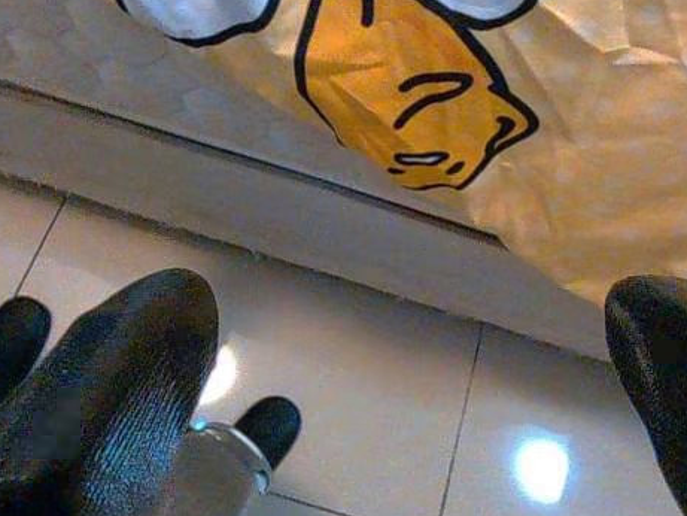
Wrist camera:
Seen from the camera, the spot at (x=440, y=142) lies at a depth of 13.1 inches.
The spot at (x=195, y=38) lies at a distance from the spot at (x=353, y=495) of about 20.6 inches.
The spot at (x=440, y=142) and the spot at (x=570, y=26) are 3.7 inches apart.
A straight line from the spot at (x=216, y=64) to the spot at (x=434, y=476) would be 20.5 inches long.
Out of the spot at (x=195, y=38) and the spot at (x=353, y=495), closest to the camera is the spot at (x=195, y=38).
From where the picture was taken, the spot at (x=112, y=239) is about 28.7 inches away.
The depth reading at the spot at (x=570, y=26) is 10.3 inches.
